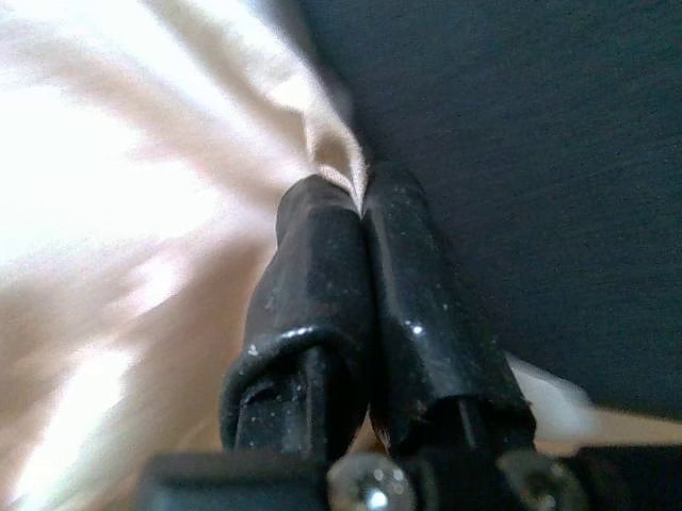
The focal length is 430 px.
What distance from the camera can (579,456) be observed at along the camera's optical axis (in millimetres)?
55

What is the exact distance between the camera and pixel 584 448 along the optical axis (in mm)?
56

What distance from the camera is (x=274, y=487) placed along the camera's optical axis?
0.05 meters

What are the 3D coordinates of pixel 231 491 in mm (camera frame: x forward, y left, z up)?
(49, 13, -28)

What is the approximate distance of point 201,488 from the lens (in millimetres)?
48

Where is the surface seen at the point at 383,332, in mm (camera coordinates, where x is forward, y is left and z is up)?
(60, -6, -11)

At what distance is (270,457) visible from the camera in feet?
0.18

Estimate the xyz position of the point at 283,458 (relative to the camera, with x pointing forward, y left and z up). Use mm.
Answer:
(54, 7, -26)

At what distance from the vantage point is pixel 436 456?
0.06m

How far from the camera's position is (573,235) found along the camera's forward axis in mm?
177

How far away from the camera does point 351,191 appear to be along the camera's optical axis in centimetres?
8.2

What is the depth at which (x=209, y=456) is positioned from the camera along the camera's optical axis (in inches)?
2.06
